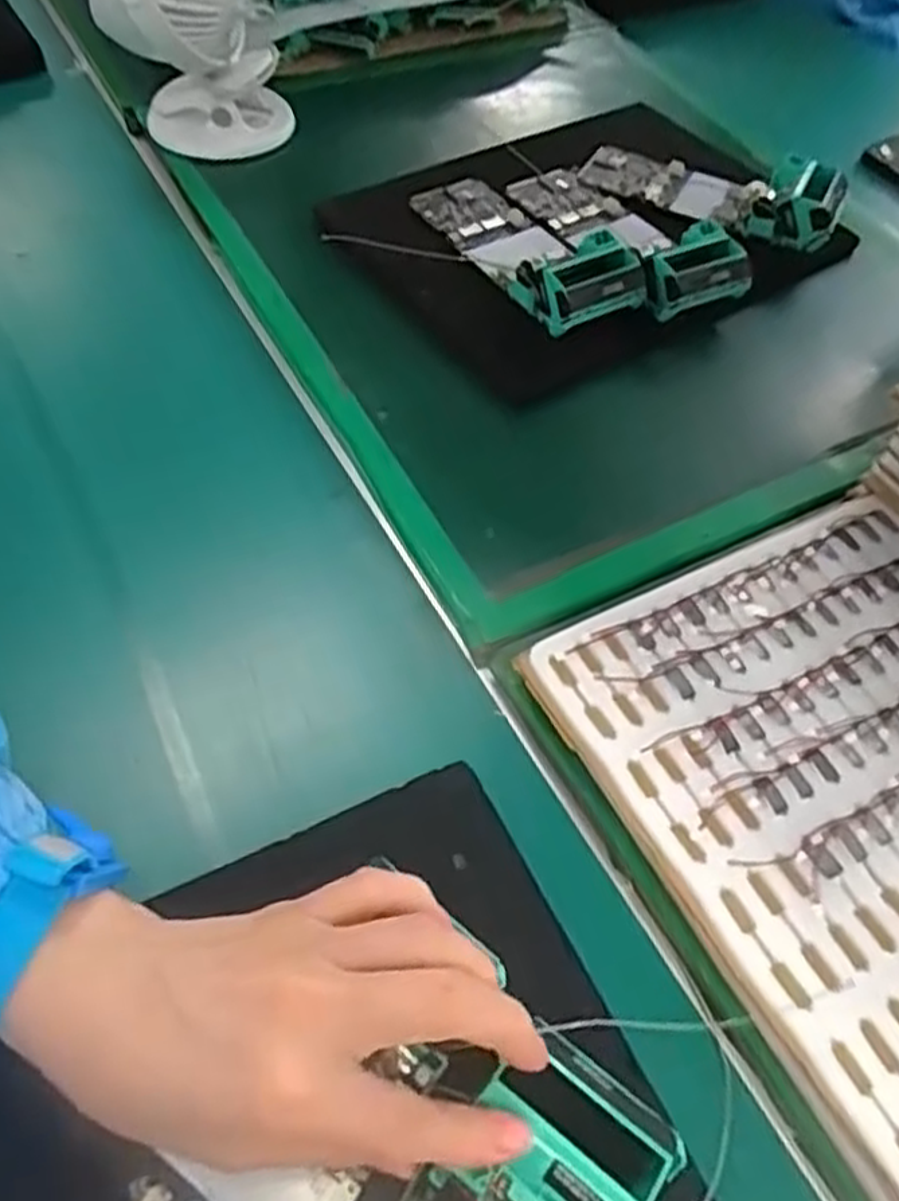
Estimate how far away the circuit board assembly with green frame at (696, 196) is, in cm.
69.6
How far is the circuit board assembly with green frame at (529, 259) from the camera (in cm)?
62.8
